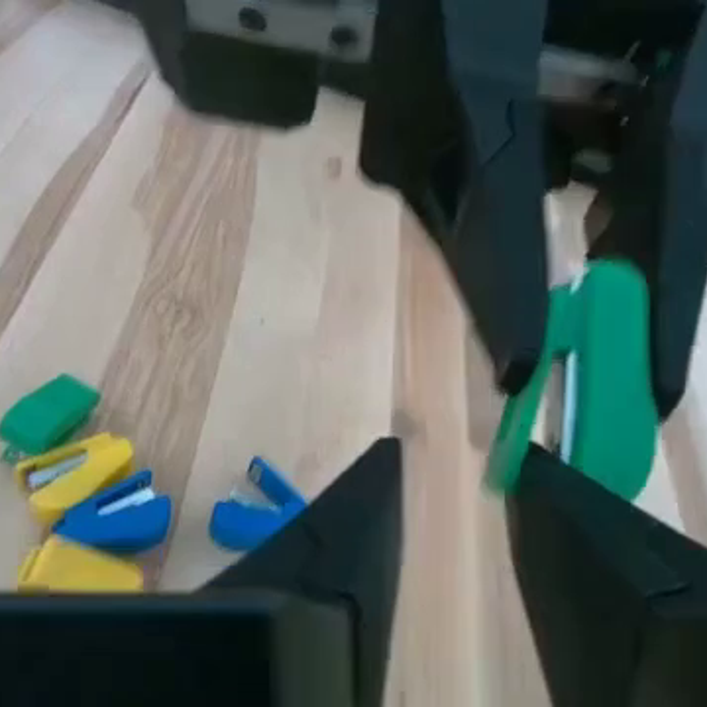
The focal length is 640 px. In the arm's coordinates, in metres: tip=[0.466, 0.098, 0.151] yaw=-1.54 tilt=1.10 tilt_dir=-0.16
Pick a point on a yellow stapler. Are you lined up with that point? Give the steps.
Yellow stapler: pixel (65, 474)
Going straight down, the gripper lands at: (458, 465)
Gap right in the image ~ -0.083 m
Gap up in the image ~ 0.061 m
Image right, in the arm's axes = (cos(yaw), sin(yaw)) = (cos(-1.54), sin(-1.54)) = (0.031, -1.000)
Image up, in the arm's axes = (-sin(yaw), cos(yaw)) = (1.000, 0.031)
Move = gap right * image right + gap up * image up = -0.083 * (0.031, -1.000) + 0.061 * (1.000, 0.031) = (0.058, 0.085) m
Goal = tip + move = (0.466, 0.098) + (0.058, 0.085) = (0.524, 0.183) m
Distance to move = sqrt(0.058**2 + 0.085**2) = 0.103 m
Lined up (within 0.02 m)? 0.103 >= 0.02, so no
